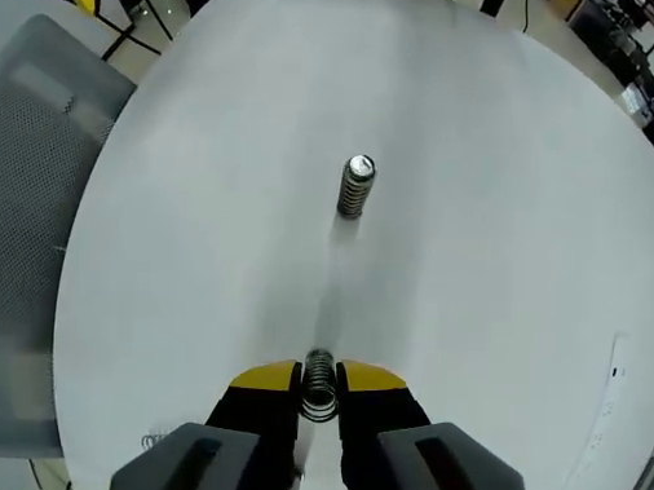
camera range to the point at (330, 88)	200 millimeters
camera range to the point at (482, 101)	206 millimeters
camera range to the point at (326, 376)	112 millimeters
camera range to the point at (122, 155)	183 millimeters
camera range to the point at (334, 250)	170 millimeters
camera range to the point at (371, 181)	124 millimeters
